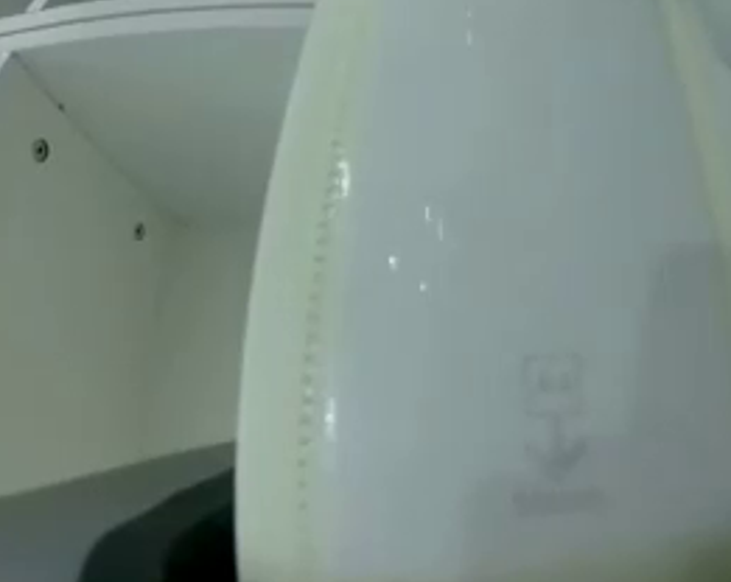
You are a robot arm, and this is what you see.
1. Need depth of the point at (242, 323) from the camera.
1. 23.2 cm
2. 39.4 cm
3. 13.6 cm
2
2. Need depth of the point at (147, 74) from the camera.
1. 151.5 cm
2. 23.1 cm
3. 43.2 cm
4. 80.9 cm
2
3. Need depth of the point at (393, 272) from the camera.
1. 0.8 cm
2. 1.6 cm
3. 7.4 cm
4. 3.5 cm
3
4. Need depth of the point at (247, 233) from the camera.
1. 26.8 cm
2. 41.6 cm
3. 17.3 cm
2
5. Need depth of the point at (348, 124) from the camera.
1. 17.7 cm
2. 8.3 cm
2
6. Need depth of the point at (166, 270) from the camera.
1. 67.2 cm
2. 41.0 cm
2
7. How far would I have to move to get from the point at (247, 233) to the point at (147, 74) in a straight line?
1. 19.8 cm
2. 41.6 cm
1
